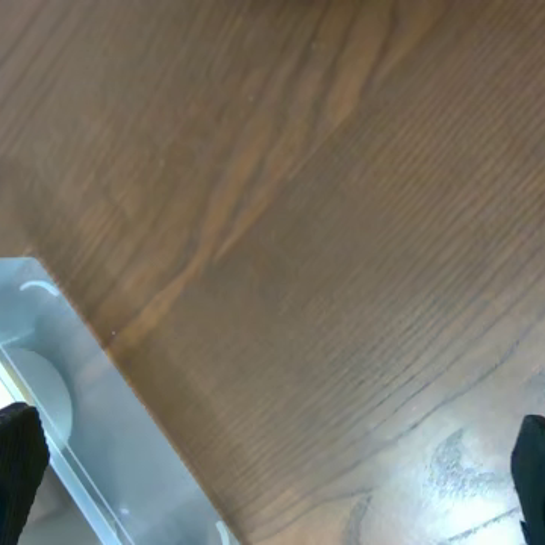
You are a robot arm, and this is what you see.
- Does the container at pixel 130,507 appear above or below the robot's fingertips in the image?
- Below.
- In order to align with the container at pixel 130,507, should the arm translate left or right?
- Left.
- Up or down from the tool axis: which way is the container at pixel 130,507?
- Down.
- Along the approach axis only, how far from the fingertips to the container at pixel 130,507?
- 20.5 cm.
